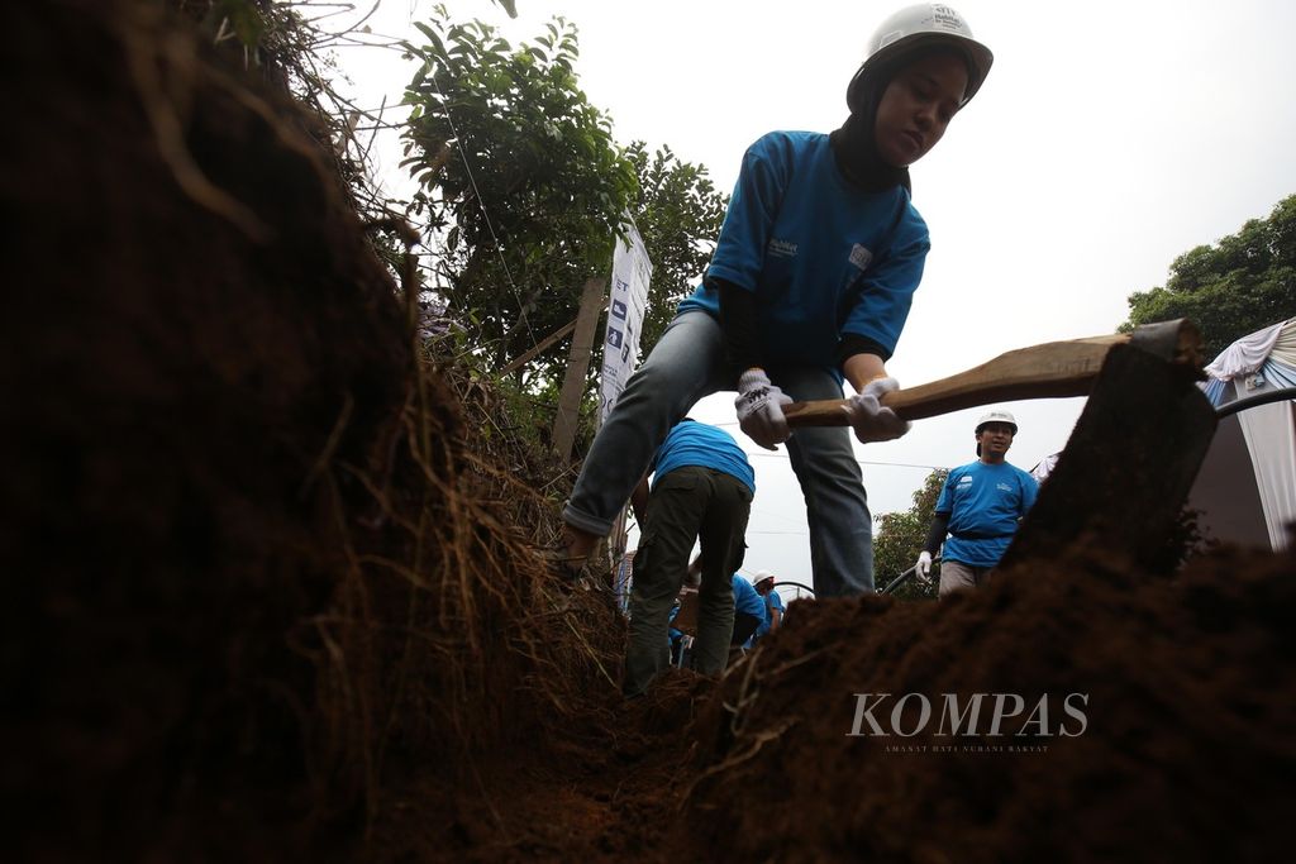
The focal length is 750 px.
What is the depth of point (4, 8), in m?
0.70
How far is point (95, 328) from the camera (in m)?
0.72
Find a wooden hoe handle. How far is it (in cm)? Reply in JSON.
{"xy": [1016, 375], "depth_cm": 140.8}
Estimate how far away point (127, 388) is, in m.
0.73
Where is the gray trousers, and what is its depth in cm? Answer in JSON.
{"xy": [806, 450], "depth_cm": 199.6}
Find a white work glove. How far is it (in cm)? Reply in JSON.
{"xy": [761, 410], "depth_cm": 182.9}
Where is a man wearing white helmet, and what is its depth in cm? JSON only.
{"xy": [978, 507], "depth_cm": 359.6}
